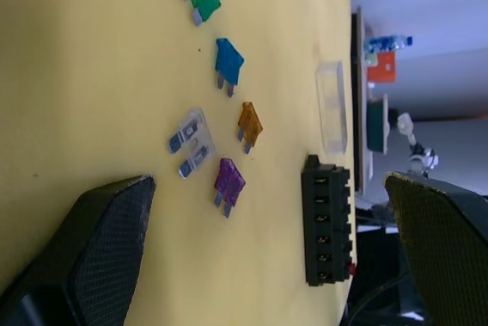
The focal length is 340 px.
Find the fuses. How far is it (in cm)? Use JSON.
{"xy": [228, 185], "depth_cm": 13.9}
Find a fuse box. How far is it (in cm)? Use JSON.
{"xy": [326, 227], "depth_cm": 26.4}
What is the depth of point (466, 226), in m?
0.065
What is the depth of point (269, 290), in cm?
18.9
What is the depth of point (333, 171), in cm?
26.3
